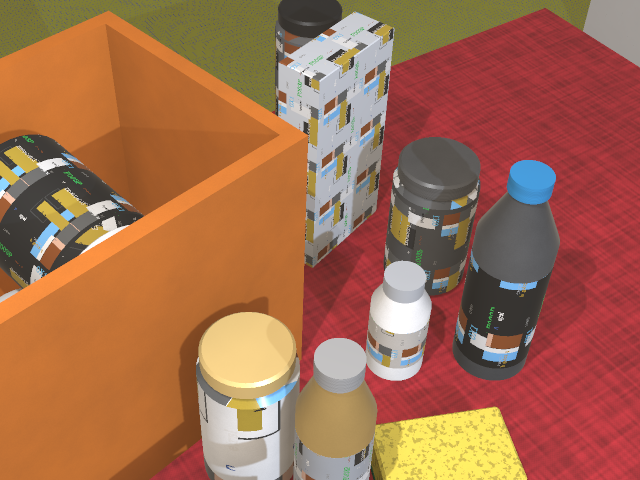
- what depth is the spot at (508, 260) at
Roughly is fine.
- I'd say 25 in.
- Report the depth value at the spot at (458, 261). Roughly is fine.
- Around 30 in.
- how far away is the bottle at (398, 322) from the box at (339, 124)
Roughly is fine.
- Around 6 in, point to point.
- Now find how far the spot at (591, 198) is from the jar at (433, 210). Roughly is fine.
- That's roughly 9 in.
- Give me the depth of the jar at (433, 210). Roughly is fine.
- The jar at (433, 210) sits about 28 in away.
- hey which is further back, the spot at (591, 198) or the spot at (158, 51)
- The spot at (591, 198) is farther.
